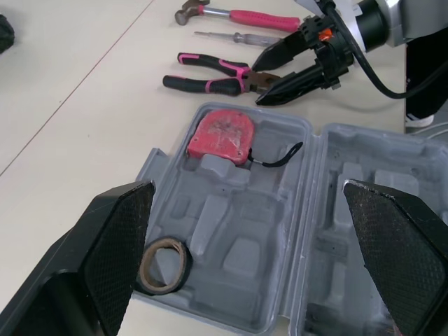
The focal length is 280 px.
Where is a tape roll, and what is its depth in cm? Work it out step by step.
Position in the image: (155, 288)
Edge pixels: (156, 294), (174, 238)
Size in the image = sqrt((174 - 156)^2 + (294 - 238)^2) = 59 px
Real size: about 4.3 cm
Distance = focal length * real size / size in the image = 280 * 4.3 / 59 = 20.4 cm
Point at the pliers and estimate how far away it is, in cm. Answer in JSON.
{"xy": [243, 80], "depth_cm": 32.1}
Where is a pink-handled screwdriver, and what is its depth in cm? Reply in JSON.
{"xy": [249, 17], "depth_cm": 38.9}
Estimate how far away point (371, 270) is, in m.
0.085
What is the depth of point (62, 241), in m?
0.062
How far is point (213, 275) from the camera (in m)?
0.214
